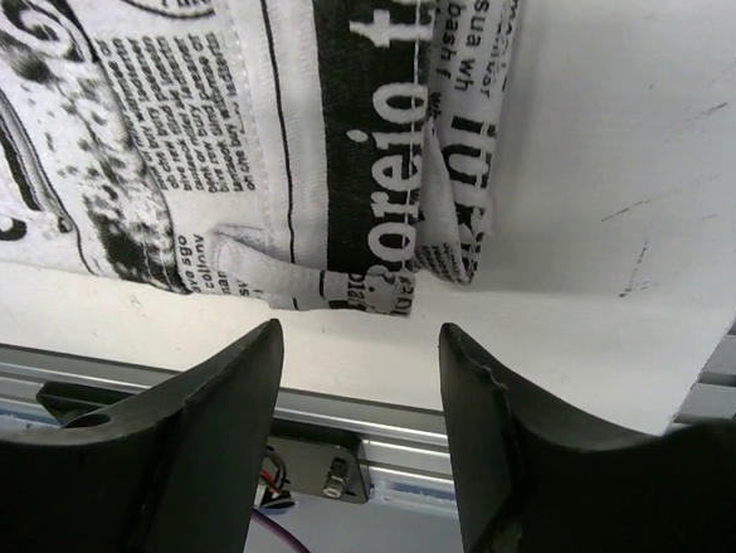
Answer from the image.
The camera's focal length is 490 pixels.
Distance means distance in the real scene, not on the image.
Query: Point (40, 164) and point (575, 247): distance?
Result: The distance is about 153 mm.
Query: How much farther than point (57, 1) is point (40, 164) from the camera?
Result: About 40 mm further away.
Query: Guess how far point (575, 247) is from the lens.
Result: 141 mm, roughly.
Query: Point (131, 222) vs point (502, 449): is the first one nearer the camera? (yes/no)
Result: No.
